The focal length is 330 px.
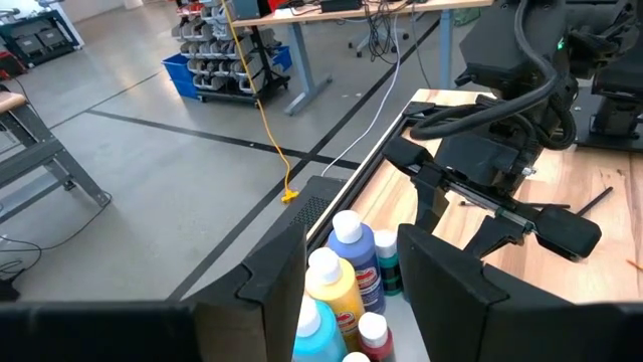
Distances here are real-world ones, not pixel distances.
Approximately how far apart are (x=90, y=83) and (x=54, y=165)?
118.36 inches

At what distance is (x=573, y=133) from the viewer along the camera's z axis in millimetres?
273

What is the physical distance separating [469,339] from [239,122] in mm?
2993

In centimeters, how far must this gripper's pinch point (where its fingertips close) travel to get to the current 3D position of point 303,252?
1.9

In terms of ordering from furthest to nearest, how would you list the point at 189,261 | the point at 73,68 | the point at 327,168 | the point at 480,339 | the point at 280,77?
the point at 73,68 > the point at 280,77 > the point at 327,168 > the point at 189,261 > the point at 480,339

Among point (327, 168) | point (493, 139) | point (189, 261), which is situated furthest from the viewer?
point (327, 168)

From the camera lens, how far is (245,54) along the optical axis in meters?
2.759

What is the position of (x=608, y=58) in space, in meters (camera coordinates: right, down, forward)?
(0.230, -0.101, 0.260)

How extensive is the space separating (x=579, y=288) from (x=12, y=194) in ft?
10.007

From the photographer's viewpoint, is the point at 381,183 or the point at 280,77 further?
the point at 280,77

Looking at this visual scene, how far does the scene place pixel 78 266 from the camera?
189.2 centimetres

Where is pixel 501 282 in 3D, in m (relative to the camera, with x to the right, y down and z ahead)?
(0.036, 0.020, 0.065)

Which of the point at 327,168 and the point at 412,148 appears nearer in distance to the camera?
the point at 412,148

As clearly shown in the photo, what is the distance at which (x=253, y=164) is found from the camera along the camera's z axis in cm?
234.5

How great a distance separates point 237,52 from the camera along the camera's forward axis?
2.687 metres

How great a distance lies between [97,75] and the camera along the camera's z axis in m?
4.811

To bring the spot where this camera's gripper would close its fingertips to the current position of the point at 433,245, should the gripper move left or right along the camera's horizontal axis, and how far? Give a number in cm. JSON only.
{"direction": "right", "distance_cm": 1.8}

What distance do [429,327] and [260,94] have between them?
10.272 ft

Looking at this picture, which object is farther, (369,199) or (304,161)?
(304,161)

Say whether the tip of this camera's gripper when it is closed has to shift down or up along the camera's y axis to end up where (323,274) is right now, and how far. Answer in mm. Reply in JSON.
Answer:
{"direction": "down", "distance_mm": 61}

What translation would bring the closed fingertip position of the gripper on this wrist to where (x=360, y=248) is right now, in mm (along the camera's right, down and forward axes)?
(26, 46, 218)

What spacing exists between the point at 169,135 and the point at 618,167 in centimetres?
313.7

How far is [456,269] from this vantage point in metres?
0.071

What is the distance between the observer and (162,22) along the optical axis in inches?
221.05

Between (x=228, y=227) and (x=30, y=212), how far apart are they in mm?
1767

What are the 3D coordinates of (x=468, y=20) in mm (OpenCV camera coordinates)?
(1507, -1703, 3363)

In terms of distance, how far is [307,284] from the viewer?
12.20 inches
